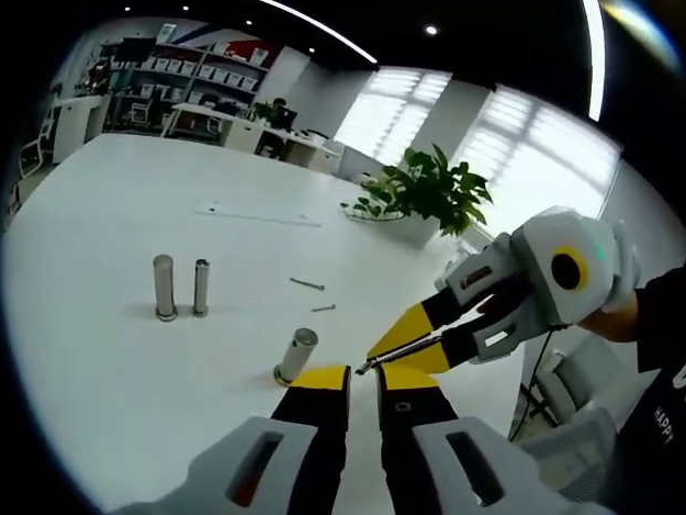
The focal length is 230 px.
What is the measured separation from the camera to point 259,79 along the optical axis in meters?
3.612

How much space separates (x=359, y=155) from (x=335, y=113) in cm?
331.6

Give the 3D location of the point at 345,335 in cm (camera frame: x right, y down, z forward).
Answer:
(0.2, 9.8, 28.2)

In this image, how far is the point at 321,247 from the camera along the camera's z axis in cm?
45.6

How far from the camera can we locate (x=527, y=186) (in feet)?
5.596

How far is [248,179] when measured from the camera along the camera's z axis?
1.965ft

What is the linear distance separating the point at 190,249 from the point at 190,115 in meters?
4.660

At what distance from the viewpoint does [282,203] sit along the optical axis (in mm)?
557

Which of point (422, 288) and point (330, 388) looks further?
point (422, 288)

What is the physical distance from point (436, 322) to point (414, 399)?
7.1 centimetres

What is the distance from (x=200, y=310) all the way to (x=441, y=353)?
0.719ft

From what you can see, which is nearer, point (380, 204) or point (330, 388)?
point (330, 388)

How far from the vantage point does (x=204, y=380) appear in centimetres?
15.1

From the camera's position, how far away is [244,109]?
9.903 feet

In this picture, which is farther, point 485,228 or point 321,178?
point 485,228

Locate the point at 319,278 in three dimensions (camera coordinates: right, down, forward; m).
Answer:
(-0.036, 0.033, 0.364)

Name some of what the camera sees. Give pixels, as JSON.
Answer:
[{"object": "cotter pin", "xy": [366, 367]}]

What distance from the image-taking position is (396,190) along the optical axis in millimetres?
785
